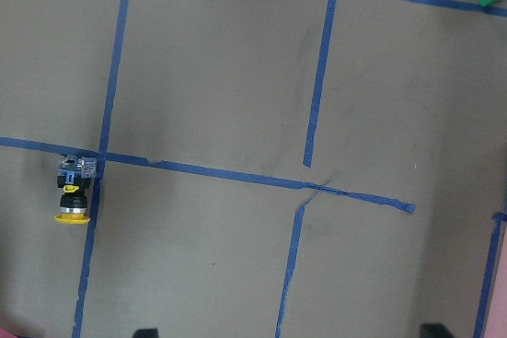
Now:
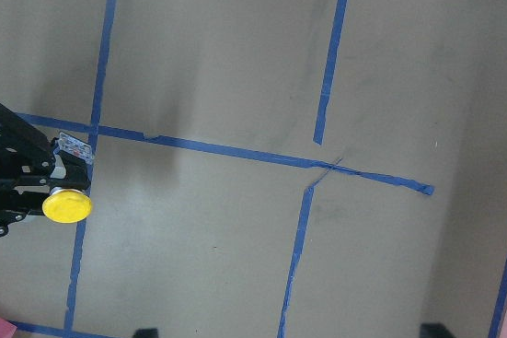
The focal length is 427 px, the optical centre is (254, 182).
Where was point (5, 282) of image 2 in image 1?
[16, 299]
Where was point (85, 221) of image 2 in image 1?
[92, 241]
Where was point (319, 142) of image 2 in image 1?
[308, 165]
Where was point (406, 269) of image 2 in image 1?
[392, 282]
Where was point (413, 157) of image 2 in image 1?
[395, 178]
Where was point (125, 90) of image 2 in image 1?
[131, 120]
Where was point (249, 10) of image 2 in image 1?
[243, 48]
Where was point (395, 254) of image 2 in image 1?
[381, 268]
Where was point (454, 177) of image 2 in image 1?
[433, 196]
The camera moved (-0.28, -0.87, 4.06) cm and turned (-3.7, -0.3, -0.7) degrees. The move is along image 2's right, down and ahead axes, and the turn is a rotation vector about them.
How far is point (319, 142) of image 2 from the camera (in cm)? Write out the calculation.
Match in image 1: (308, 165)
Lens distortion: small
Corrected for the turn = (308, 165) rotated by (3.7, 0.3, 0.7) degrees = (311, 138)
Disparity in x = 311 - 319 = -8 px, too small to triangulate
Estimated depth ~ 46.6 cm
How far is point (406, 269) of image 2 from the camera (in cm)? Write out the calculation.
Match in image 1: (392, 282)
Lens distortion: small
Corrected for the turn = (392, 282) rotated by (3.7, 0.3, 0.7) degrees = (392, 255)
Disparity in x = 392 - 406 = -14 px
Pixels from centre = 392 - 254 = 138 px
Depth = (focal length * move right - pixels from centre * move ahead) / disparity = (427 * (-0.28) - 138 * 4.06) / (-14) = (-119.56 - 560.28) / (-14) = -679.84 / (-14) = 48.6 cm
